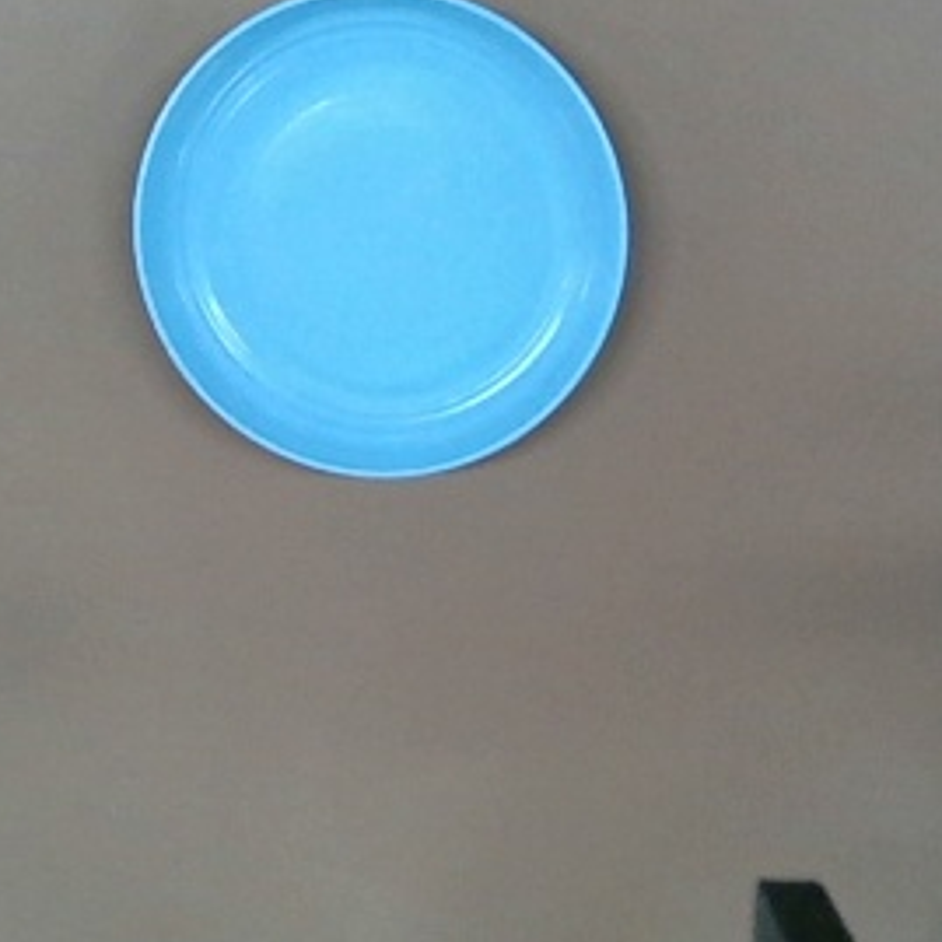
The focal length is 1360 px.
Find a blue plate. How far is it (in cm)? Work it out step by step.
Location: (383, 201)
Opposite edges: (134, 229), (625, 229)
Apparent size = 625 - 134 = 491 px
Real size: about 19.9 cm
Distance = focal length * real size / apparent size = 1360 * 19.9 / 491 = 55.1 cm
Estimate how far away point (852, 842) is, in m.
0.633
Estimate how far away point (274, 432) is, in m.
0.574
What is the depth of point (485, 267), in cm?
56.2
